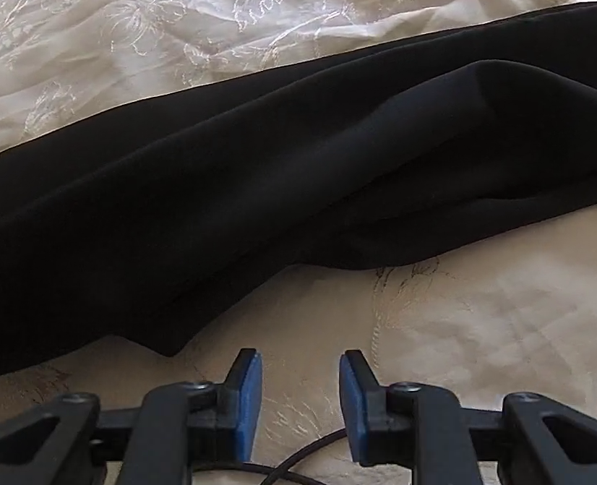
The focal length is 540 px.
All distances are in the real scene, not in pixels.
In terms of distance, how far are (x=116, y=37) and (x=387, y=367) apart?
0.941 ft

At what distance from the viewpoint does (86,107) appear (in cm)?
33.1

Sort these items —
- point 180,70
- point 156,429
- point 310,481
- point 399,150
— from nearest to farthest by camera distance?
point 156,429 → point 310,481 → point 399,150 → point 180,70

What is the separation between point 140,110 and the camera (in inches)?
12.36

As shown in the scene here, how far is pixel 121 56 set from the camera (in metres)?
0.340

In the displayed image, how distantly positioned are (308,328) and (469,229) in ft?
0.290

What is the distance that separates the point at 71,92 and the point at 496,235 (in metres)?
0.288

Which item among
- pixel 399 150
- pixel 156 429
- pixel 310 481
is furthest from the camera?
pixel 399 150

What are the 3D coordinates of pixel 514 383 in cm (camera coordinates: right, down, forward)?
(9.5, 6.3, 21.9)

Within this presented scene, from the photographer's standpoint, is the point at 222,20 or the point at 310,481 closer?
the point at 310,481

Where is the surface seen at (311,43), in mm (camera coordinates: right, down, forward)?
(8, -122, 316)

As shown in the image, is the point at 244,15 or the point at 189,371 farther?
the point at 244,15

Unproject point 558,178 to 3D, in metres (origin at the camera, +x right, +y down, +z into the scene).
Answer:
(0.128, -0.031, 0.243)

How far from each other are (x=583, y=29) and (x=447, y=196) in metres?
0.145

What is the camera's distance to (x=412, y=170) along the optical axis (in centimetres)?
25.3

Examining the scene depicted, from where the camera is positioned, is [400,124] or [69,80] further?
[69,80]

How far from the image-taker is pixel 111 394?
25.4cm

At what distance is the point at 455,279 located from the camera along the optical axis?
0.242 meters

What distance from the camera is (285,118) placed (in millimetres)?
258

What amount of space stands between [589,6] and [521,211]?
151 mm

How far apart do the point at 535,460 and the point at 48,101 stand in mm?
370

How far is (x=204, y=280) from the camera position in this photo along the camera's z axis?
0.242 meters

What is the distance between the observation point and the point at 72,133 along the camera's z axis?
12.54 inches
